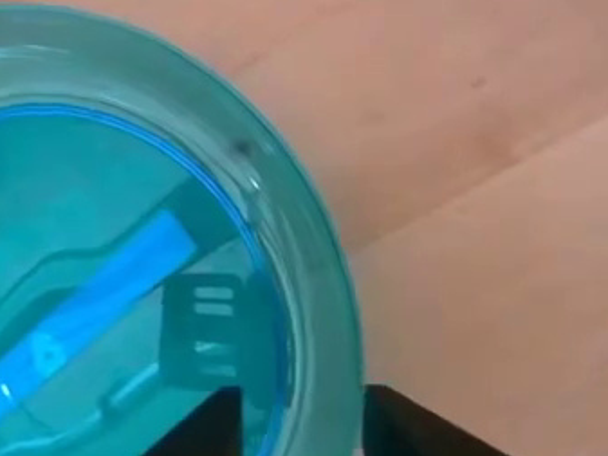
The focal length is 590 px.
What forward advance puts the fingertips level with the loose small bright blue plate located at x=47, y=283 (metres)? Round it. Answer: 0.04 m
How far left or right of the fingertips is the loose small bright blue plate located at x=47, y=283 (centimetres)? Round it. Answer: 6 cm to the left
